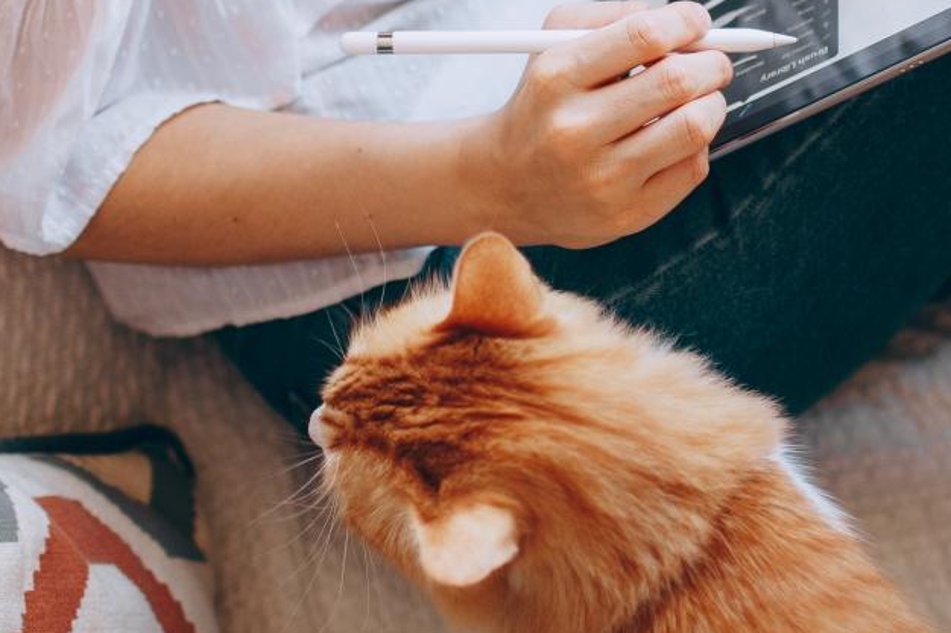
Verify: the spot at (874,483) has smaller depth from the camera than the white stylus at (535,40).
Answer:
No.
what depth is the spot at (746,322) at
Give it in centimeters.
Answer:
Depth: 70.6 cm.
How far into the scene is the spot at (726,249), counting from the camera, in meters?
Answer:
I'd estimate 0.686 m.
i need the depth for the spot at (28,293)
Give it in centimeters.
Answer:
Approximately 73.7 cm.
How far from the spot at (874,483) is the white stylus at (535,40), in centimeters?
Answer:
My estimate is 33.8 cm.
